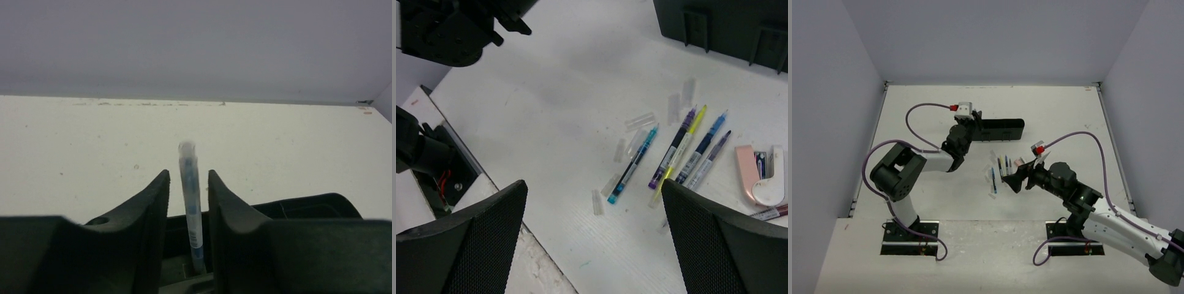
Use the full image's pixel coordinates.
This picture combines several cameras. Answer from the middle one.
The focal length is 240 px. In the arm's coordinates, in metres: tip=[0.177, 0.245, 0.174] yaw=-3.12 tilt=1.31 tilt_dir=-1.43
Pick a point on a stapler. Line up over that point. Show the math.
Stapler: pixel (759, 178)
Going straight down, the gripper lands at: (652, 215)
Offset right in the picture ≈ 0.114 m
Offset up in the picture ≈ 0.027 m
Picture right, in the arm's axes = (cos(yaw), sin(yaw)) = (cos(-3.12), sin(-3.12)) = (-1.000, -0.022)
Picture up, in the arm's axes = (-sin(yaw), cos(yaw)) = (0.022, -1.000)
Move = offset right × picture right + offset up × picture up = 0.114 × (-1.000, -0.022) + 0.027 × (0.022, -1.000) = (-0.113, -0.030) m
New position = tip + move = (0.177, 0.245) + (-0.113, -0.030) = (0.064, 0.215) m
Distance to move = √((-0.113)² + (-0.030)²) = 0.117 m
Lined up before moving (within 0.02 m)? 0.117 ≥ 0.02, so no
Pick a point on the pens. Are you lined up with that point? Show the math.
Pens: pixel (673, 149)
Going straight down, the gripper lands at: (652, 215)
Offset right in the picture ≈ 0.035 m
Offset up in the picture ≈ 0.078 m
Picture right, in the arm's axes = (cos(yaw), sin(yaw)) = (cos(-3.12), sin(-3.12)) = (-1.000, -0.022)
Picture up, in the arm's axes = (-sin(yaw), cos(yaw)) = (0.022, -1.000)
Move = offset right × picture right + offset up × picture up = 0.035 × (-1.000, -0.022) + 0.078 × (0.022, -1.000) = (-0.033, -0.079) m
New position = tip + move = (0.177, 0.245) + (-0.033, -0.079) = (0.144, 0.166) m
Distance to move = √((-0.033)² + (-0.079)²) = 0.086 m
Lined up (within 0.02 m)? 0.086 ≥ 0.02, so no
